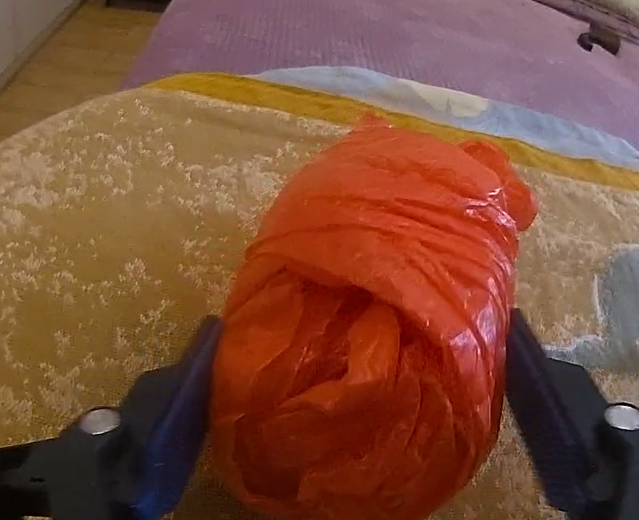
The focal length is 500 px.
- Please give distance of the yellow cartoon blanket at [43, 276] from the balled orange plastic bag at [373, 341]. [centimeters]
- About 10.6 cm.
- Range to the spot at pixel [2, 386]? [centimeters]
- About 11.4 cm from the camera.
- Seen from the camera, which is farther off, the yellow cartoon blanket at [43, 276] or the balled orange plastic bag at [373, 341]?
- The yellow cartoon blanket sits farther back.
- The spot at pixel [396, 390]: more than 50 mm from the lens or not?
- Yes
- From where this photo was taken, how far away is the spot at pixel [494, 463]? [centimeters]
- The depth is 13.6 cm.
